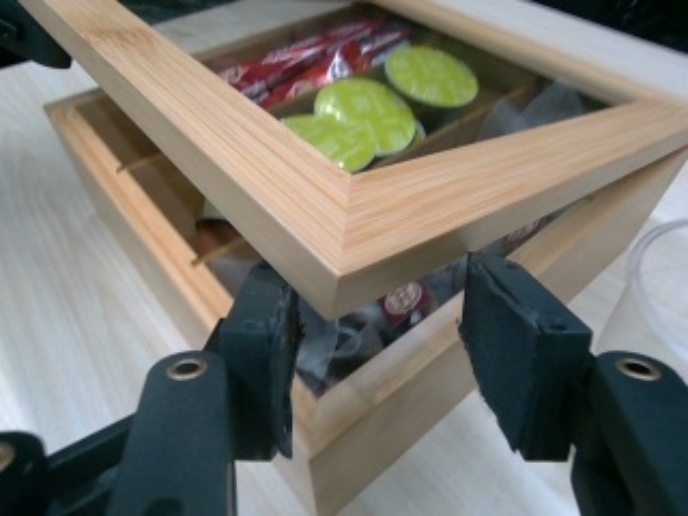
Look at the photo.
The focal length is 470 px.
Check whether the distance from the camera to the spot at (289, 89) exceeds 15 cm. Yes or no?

yes

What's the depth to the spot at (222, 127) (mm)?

118 mm

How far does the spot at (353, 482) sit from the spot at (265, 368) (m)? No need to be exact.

0.11 m

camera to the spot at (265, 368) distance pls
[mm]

72 mm

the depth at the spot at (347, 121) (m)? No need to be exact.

0.23 m

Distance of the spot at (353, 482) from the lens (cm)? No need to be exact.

16 cm

